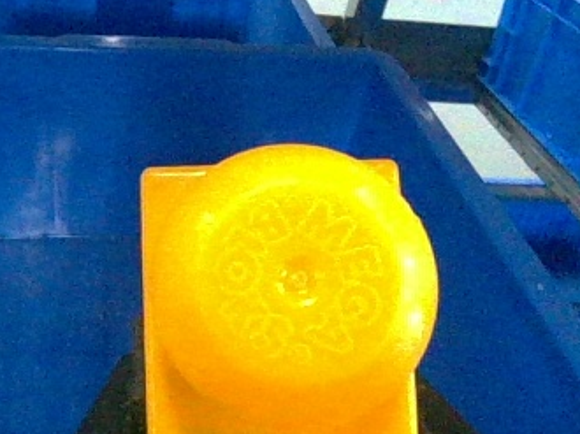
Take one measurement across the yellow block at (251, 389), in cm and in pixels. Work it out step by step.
Physical size ≈ 2.8 cm
Opposite edges: (145, 391), (416, 386)
Size in pixels = √((416 - 145)² + (391 - 386)²) = 271 px
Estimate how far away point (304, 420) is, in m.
0.070
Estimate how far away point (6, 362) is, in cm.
49.0
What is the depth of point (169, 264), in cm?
6.8
